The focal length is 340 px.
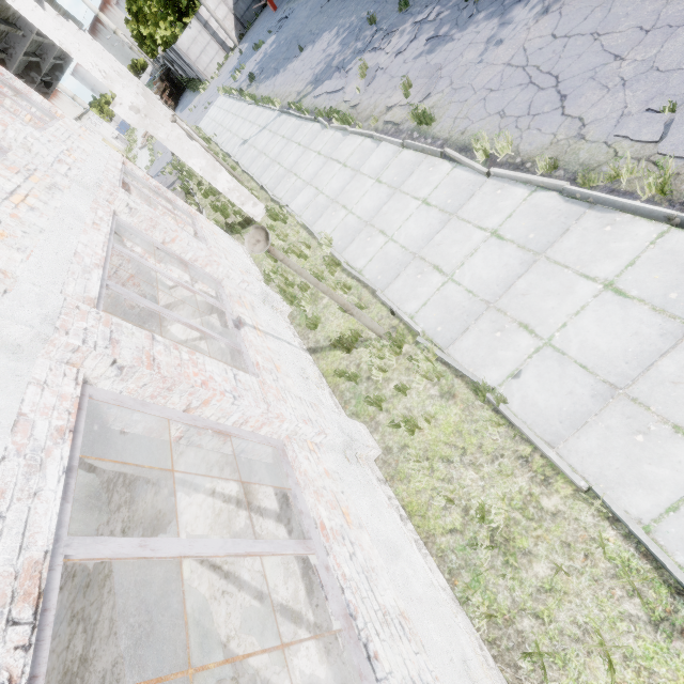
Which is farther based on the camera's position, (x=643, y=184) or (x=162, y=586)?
(x=162, y=586)

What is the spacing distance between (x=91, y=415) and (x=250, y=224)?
10.9m

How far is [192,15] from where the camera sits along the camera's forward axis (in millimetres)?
31141

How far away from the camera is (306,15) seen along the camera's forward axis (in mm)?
20625

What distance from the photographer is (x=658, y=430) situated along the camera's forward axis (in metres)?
3.54

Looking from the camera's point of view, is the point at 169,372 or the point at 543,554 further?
the point at 543,554

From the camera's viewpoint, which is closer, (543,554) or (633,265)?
(543,554)

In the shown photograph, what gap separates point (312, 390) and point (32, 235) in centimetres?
407

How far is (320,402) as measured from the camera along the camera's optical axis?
572 centimetres

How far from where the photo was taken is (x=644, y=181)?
4.33 meters

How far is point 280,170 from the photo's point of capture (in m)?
12.9

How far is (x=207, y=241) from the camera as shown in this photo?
8.91 meters

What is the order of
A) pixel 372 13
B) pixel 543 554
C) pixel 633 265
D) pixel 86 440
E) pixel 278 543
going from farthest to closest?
pixel 372 13, pixel 86 440, pixel 633 265, pixel 543 554, pixel 278 543

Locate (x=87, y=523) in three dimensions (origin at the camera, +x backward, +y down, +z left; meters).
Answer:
(-8.09, 4.28, 6.03)

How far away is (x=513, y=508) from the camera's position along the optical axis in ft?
13.3

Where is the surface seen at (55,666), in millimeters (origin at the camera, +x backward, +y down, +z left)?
(-6453, 6120, 5415)

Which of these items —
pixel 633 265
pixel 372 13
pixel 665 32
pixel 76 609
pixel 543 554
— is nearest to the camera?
pixel 543 554

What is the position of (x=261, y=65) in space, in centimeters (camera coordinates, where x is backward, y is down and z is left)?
(-2262, -1828, 534)

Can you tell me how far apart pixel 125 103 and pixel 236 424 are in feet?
33.0

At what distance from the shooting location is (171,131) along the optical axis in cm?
977

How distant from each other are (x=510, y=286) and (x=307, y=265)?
17.4ft

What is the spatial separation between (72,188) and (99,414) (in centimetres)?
420

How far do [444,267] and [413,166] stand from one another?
10.9 feet
